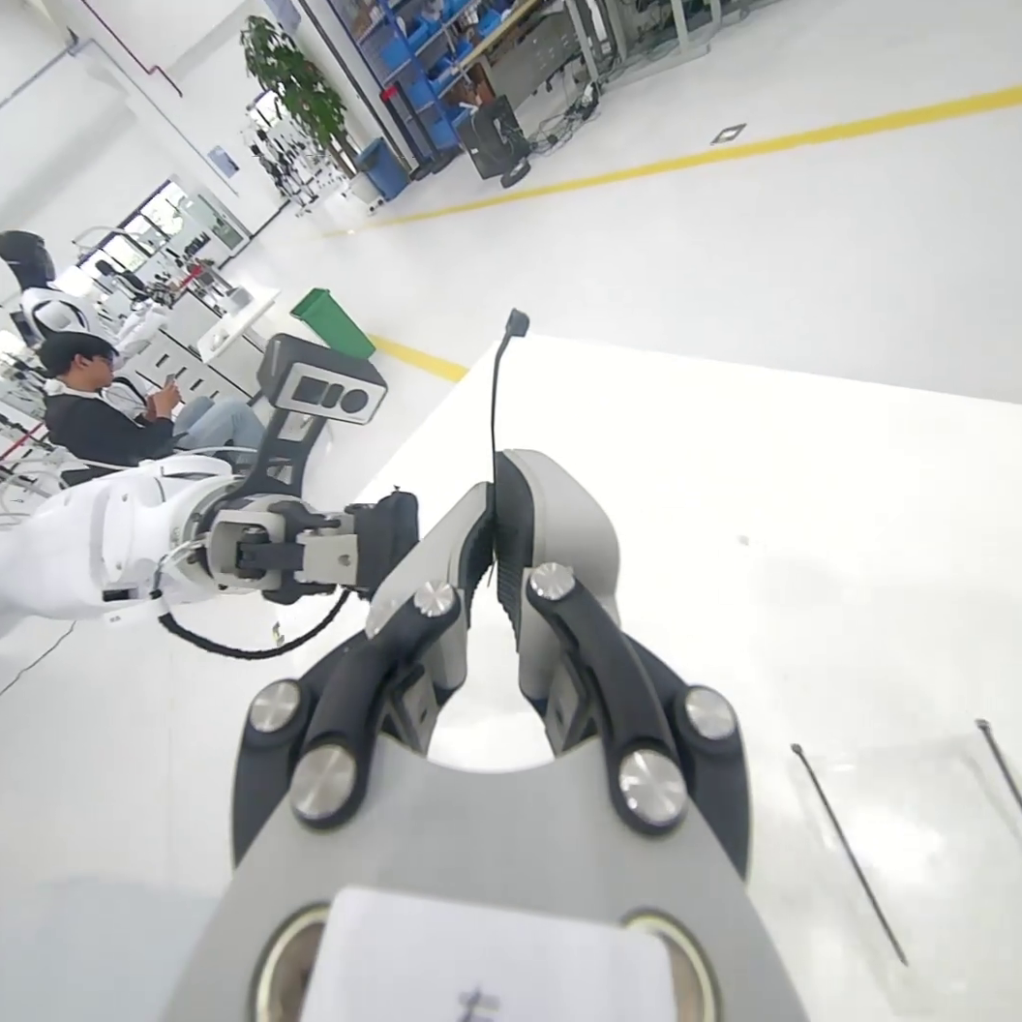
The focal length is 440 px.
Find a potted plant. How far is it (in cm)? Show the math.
Position in the image: (272, 58)
Endpoints: (287, 109), (322, 76)
Size in pixels = sqrt((322 - 287)^2 + (109 - 76)^2) = 48 px
Actual size ≈ 43.9 cm
Distance from the camera = focal length * actual size / size in pixels = 440 * 43.9 / 48 = 402.4 cm
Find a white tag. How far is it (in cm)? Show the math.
Position in the image: (392, 956)
Endpoints: (318, 954), (667, 954)
Size in pixels = 667 - 318 = 349 px
Actual size ≈ 3.6 cm
Distance from the camera = focal length * actual size / size in pixels = 440 * 3.6 / 349 = 4.5 cm
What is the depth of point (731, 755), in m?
0.06
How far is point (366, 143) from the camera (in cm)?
431.1
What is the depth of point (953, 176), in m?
1.25
